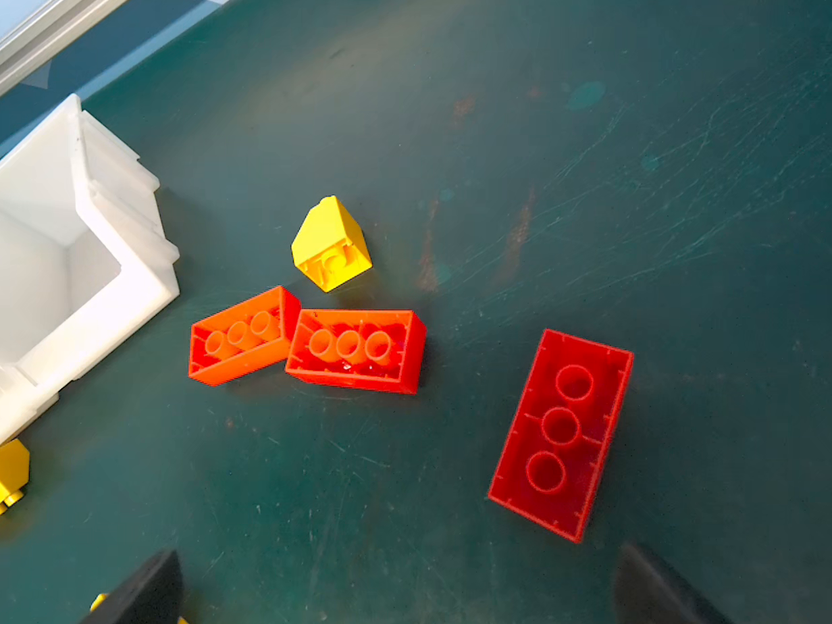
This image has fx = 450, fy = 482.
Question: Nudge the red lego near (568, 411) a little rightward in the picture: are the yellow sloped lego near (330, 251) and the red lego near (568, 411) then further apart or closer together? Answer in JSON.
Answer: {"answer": "further apart"}

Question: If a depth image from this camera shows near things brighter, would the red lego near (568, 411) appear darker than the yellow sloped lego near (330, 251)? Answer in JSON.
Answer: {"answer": "no"}

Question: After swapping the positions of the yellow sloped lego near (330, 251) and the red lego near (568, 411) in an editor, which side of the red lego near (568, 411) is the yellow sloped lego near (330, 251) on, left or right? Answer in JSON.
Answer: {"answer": "right"}

